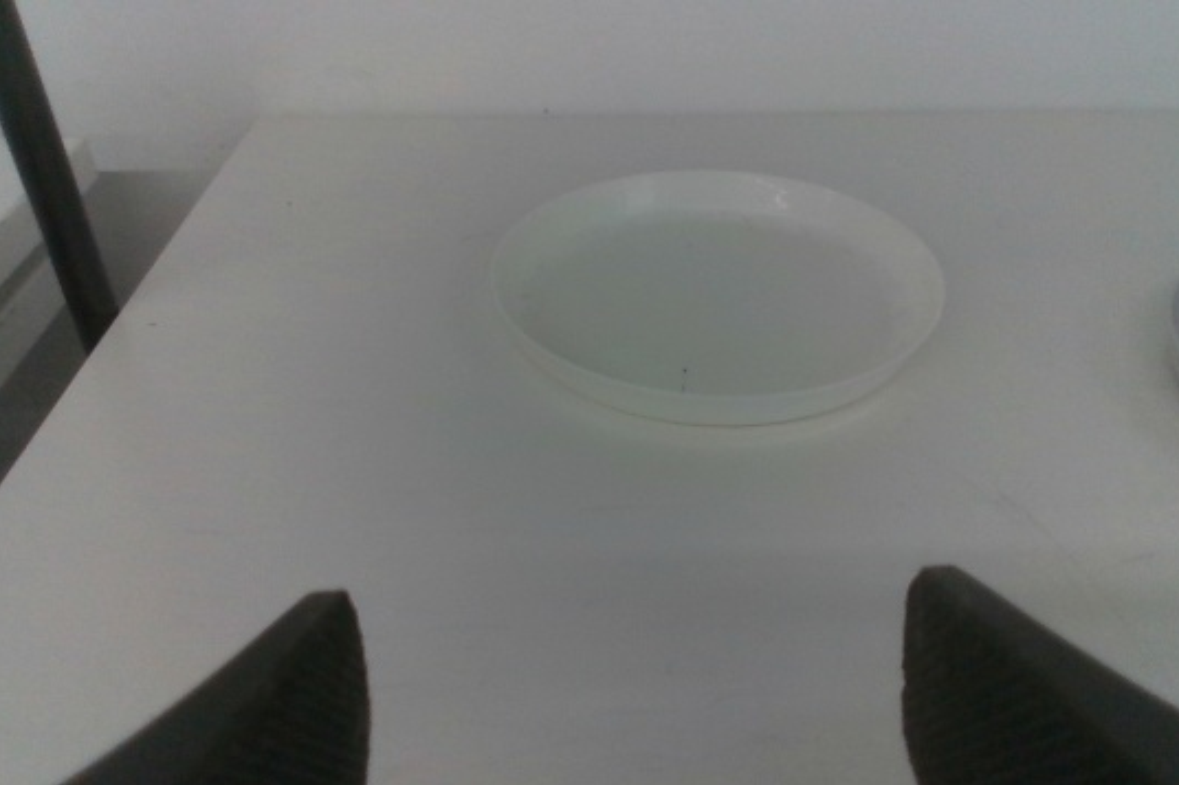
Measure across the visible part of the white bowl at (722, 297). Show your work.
Actual size ≈ 17.7 cm
Edges: (498, 297), (942, 297)
Size in pixels = 942 - 498 = 444 px
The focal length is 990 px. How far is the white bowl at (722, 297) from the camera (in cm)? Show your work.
Distance from the camera = focal length * actual size / size in pixels = 990 * 17.7 / 444 = 39.5 cm
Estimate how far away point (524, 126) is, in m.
0.59
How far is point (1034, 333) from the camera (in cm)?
40.0
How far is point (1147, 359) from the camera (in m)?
0.38
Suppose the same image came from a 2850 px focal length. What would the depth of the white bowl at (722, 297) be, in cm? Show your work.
Distance from the camera = focal length * actual size / size in pixels = 2850 * 17.7 / 444 = 113.6 cm
